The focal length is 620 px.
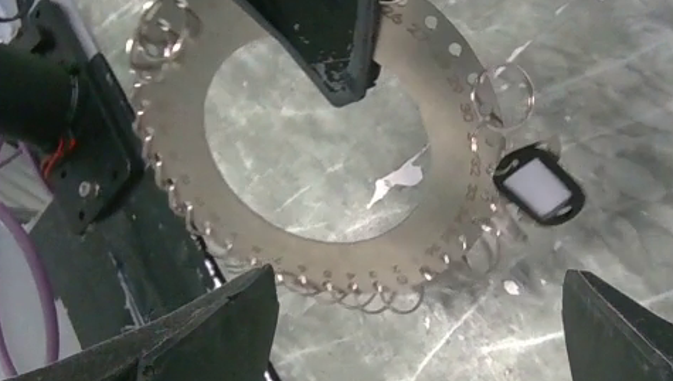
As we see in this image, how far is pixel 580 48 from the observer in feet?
0.892

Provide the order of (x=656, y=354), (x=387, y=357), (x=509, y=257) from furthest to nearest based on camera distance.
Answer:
(x=387, y=357)
(x=509, y=257)
(x=656, y=354)

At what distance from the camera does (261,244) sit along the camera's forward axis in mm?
255

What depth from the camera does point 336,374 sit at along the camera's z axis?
320 millimetres

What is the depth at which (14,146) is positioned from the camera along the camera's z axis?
53.3cm

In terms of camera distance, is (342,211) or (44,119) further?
(44,119)

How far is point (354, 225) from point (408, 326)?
2.43 inches

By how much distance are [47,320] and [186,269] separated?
0.122 m

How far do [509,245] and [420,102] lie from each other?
0.102 meters

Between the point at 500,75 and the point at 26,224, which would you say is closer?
the point at 500,75

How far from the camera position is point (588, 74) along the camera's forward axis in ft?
0.877

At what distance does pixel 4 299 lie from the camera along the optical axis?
1.643ft

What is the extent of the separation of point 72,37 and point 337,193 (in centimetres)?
27.9

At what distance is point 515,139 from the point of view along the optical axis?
283 mm

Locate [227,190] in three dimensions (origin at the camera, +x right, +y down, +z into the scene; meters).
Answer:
(-0.041, 0.000, 0.248)

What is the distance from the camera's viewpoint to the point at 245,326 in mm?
130

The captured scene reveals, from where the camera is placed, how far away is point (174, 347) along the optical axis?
0.101 m

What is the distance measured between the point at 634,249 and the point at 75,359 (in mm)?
216

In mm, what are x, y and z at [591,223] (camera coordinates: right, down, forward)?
(111, 14, 255)

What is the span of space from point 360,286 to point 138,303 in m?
0.213

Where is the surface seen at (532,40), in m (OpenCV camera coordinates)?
(0.094, -0.073, 0.287)

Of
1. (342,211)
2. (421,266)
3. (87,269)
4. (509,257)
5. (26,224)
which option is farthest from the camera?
(26,224)

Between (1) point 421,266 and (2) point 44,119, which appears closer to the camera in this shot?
(1) point 421,266
